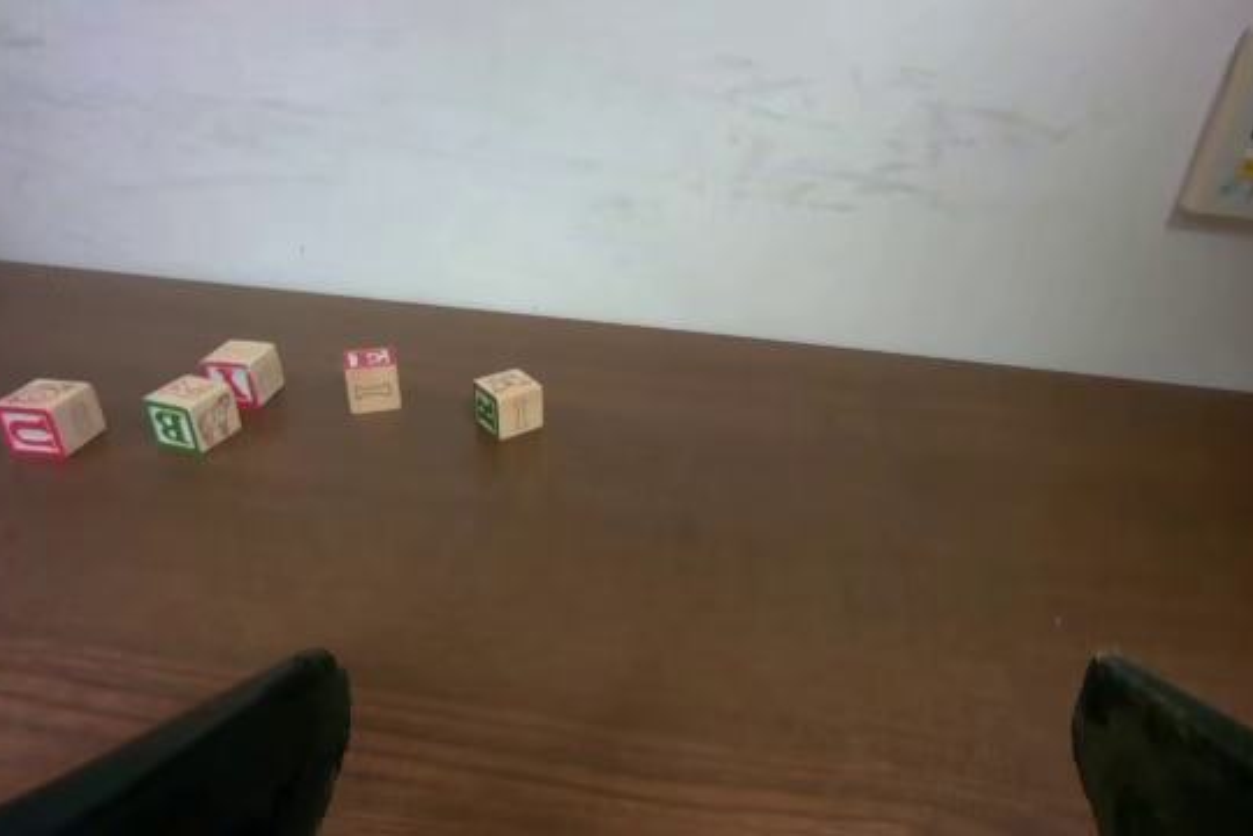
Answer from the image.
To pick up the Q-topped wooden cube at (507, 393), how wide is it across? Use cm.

4.0

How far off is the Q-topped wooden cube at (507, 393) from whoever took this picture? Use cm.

44.7

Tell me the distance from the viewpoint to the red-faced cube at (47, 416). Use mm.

389

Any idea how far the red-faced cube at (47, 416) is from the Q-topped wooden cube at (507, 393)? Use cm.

23.3

